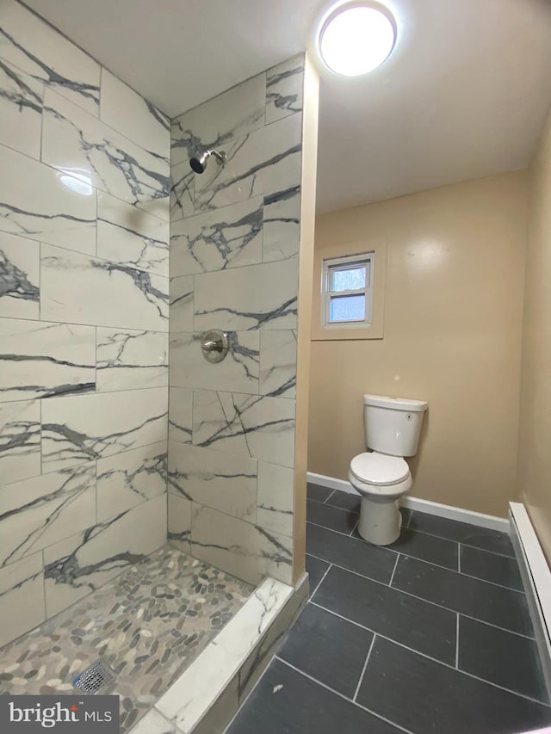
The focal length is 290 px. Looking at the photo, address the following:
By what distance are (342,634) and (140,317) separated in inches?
65.2

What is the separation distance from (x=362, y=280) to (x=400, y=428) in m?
1.16

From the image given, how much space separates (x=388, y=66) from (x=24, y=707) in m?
2.55

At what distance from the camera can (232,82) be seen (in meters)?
1.27

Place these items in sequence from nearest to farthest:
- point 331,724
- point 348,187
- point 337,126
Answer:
point 331,724 → point 337,126 → point 348,187

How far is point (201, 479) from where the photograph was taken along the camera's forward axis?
146 centimetres

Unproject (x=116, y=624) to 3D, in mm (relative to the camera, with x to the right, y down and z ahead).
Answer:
(-631, 1022, 1134)

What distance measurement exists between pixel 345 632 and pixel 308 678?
0.24 metres

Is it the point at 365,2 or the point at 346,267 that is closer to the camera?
the point at 365,2

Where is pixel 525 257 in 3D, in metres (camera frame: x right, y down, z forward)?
(1.51, -0.66, 1.72)

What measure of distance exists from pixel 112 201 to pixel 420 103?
1.47 metres

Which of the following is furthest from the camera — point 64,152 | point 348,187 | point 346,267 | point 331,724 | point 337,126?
point 346,267

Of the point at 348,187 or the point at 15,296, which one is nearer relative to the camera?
the point at 15,296

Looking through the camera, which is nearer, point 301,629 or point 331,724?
point 331,724

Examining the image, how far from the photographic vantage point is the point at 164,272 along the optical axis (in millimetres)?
1510

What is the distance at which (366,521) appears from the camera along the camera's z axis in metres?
1.74

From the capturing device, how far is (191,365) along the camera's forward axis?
58.1 inches

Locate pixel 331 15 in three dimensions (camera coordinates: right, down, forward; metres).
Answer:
(0.19, -1.20, 0.97)

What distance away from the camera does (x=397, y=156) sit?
5.44ft

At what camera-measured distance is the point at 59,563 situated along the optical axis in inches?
45.5

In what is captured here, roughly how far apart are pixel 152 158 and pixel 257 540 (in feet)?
6.28

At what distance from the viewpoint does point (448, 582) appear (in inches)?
56.3

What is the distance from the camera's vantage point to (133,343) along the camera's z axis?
139cm
